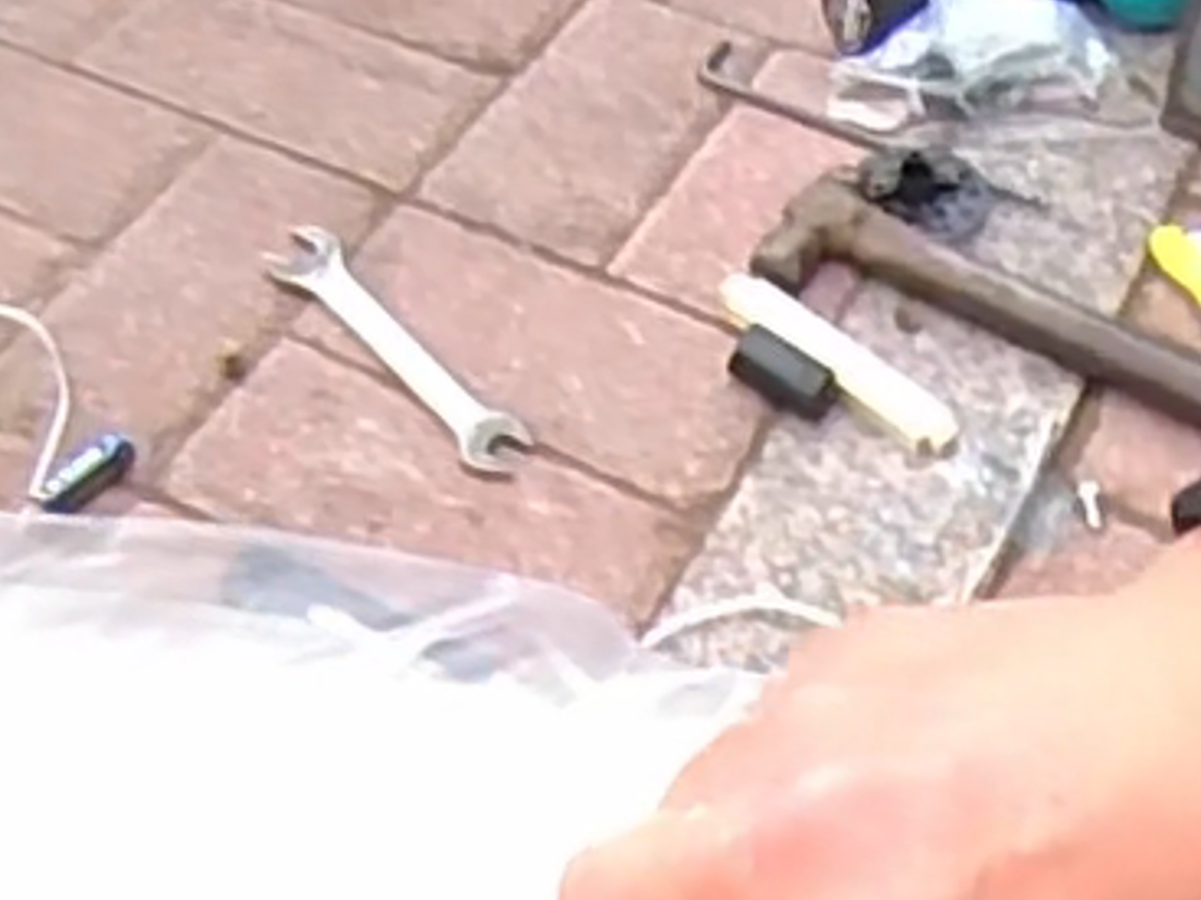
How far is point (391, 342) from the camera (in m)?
0.809
